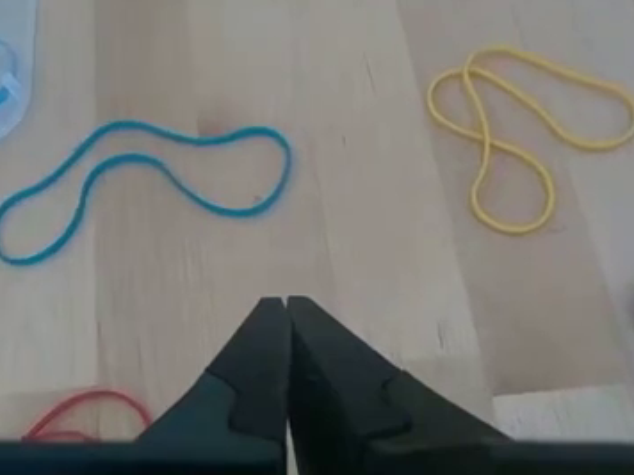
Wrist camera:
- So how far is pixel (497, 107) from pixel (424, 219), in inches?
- It comes to 2.3in.
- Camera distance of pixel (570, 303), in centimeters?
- The depth is 22.0cm.
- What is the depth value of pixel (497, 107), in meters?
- Around 0.248m.
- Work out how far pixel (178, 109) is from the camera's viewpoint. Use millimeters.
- The camera is 250mm from pixel (178, 109).
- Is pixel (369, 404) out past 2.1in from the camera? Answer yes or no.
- Yes
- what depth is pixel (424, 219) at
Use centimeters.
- Roughly 23.1cm.
